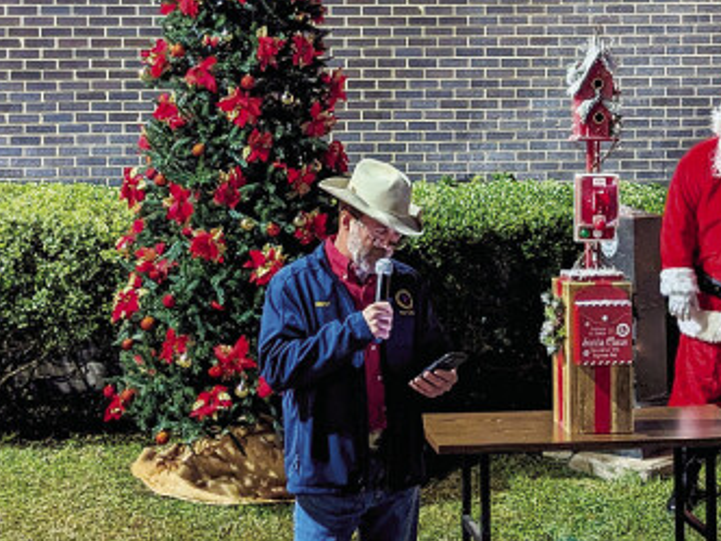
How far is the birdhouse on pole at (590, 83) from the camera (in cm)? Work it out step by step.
Endpoints: (595, 36), (594, 141)
Actual size ≈ 39.8 cm
Size in pixels = √((595 - 594)² + (141 - 36)²) = 105 px
Focal length ≈ 1170 px
Distance from the camera = focal length × actual size / size in pixels = 1170 × 39.8 / 105 = 443.5 cm
